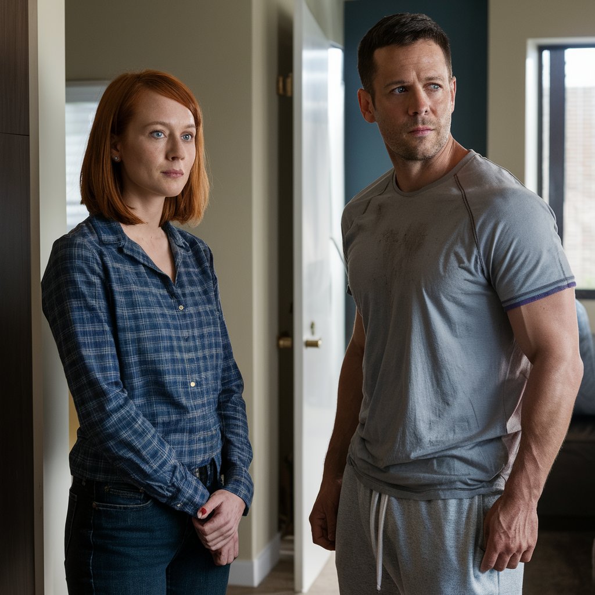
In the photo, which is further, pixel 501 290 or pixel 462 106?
pixel 462 106

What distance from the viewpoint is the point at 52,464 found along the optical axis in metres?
1.68

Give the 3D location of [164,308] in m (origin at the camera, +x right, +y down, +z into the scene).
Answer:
(-0.25, 0.02, 1.39)

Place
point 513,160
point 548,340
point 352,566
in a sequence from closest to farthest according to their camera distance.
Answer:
1. point 548,340
2. point 352,566
3. point 513,160

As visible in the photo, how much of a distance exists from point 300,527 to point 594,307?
2410 mm

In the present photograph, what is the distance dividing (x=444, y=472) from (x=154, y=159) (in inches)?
30.5

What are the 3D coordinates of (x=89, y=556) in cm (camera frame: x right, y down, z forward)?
(-36, 45, 132)

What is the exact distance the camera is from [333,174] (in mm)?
3914

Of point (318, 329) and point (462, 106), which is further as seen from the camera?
point (462, 106)

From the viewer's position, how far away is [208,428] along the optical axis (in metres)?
1.43

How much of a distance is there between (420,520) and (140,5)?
239 cm

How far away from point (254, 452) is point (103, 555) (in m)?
1.66

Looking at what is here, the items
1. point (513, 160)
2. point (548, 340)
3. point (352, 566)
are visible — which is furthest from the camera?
point (513, 160)

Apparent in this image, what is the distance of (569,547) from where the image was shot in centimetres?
330

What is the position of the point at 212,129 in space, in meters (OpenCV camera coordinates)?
(-0.33, -0.65, 2.92)

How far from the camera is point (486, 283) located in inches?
47.4

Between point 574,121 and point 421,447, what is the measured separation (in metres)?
3.78

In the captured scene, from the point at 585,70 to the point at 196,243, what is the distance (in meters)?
3.62

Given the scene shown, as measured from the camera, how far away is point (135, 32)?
2938 mm

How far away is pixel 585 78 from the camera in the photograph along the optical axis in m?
4.44

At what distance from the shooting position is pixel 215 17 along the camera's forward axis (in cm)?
287

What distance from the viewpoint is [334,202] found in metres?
3.92

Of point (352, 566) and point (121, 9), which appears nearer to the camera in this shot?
point (352, 566)
